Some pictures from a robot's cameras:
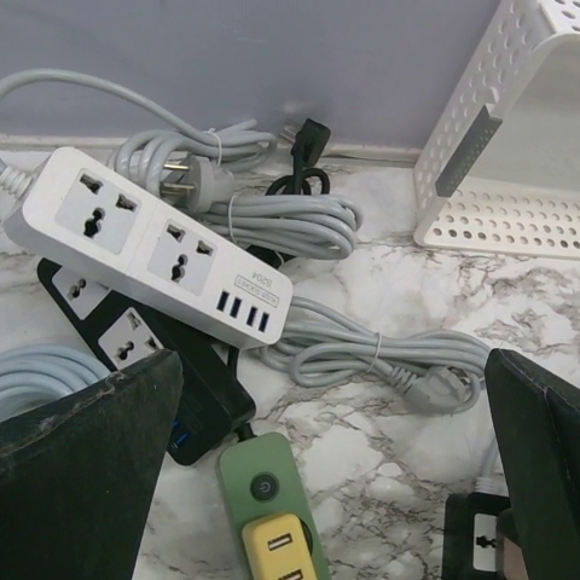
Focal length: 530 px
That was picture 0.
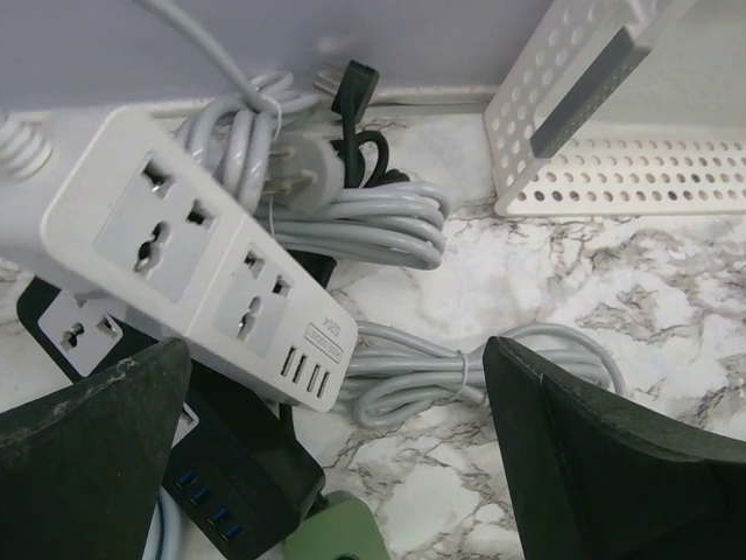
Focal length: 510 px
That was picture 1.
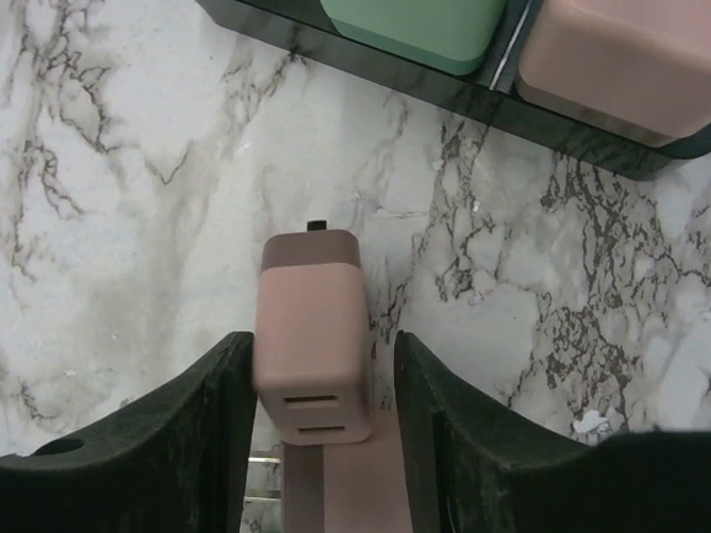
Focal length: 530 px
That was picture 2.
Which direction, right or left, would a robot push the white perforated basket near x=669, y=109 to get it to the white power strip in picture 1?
left

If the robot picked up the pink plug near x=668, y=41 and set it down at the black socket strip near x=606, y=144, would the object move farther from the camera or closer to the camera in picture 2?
farther

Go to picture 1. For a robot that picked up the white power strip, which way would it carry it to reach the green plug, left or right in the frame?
right

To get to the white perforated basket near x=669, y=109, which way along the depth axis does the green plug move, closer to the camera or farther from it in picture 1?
farther

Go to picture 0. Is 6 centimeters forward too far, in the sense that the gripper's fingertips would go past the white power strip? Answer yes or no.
no

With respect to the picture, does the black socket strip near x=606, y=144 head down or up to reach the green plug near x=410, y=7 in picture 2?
up

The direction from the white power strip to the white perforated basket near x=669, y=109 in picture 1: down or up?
up

